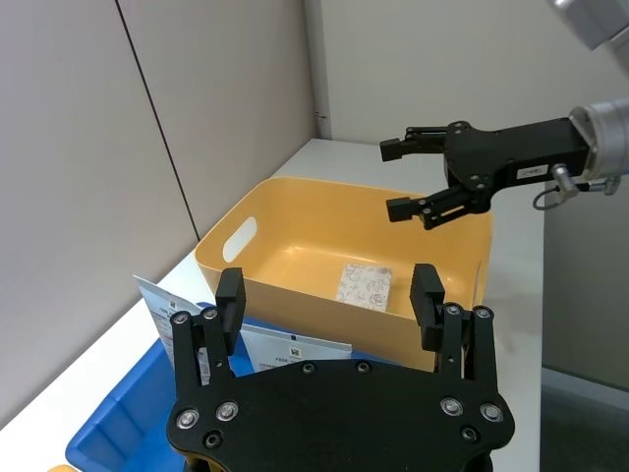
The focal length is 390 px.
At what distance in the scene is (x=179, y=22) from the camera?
1.631 ft

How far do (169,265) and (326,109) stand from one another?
531 millimetres

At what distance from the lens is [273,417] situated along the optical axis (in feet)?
0.346

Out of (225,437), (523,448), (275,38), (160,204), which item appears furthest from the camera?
(275,38)

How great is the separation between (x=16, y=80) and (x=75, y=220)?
148mm

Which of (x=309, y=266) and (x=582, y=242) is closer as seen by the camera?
(x=309, y=266)

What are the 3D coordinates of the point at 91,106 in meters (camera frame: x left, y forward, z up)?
(0.240, 0.414, 0.140)

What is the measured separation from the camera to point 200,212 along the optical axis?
0.629 metres

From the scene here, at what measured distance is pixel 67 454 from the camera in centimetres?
29.4

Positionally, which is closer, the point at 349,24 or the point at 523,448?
the point at 523,448

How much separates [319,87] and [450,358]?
2.736ft

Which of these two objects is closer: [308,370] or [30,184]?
[308,370]

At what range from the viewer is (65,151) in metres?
0.398

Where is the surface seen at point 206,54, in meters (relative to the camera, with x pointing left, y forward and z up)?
(0.155, 0.559, 0.264)

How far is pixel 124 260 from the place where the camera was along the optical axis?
0.501m

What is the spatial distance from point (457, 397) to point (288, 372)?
50 millimetres

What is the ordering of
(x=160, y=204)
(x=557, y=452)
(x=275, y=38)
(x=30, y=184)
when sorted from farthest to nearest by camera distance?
(x=557, y=452) → (x=275, y=38) → (x=160, y=204) → (x=30, y=184)

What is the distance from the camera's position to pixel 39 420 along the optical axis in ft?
1.284

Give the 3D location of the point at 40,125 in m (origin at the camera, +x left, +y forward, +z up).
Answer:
(0.264, 0.370, 0.107)

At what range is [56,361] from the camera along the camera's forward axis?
1.434 ft

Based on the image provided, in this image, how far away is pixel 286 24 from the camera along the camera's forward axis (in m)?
0.736

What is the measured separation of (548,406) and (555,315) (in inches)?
12.49

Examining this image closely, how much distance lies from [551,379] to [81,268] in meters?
1.266
